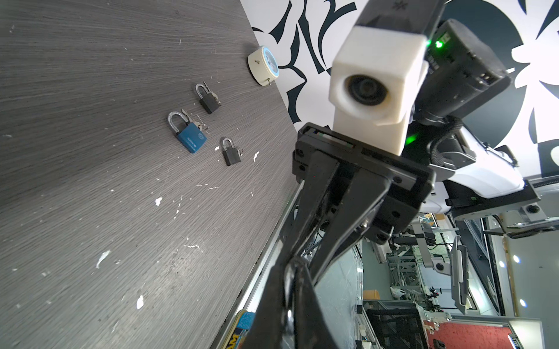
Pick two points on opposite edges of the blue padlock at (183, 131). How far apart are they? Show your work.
Physical size ≈ 3.5 cm
Opposite edges: (177, 137), (193, 122)
Size in the image = √((193 - 177)² + (137 - 122)²) = 22 px
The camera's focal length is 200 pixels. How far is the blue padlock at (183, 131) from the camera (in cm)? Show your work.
Depth = focal length × physical size / size in the image = 200 × 3.5 / 22 = 31.8 cm
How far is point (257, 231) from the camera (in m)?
0.401
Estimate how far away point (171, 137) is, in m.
0.294
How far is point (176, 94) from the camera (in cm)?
32.0
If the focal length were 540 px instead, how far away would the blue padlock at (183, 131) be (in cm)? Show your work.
Depth = focal length × physical size / size in the image = 540 × 3.5 / 22 = 85.9 cm
